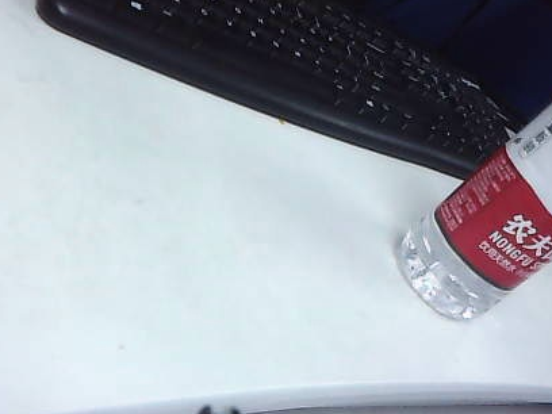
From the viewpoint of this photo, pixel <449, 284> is 338 mm away.
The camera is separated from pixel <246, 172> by 329 mm.
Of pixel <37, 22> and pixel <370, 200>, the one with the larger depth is pixel <370, 200>.
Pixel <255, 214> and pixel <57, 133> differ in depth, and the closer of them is pixel <57, 133>.
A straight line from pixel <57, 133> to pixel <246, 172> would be 103 mm long.
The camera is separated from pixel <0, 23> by 290 mm.
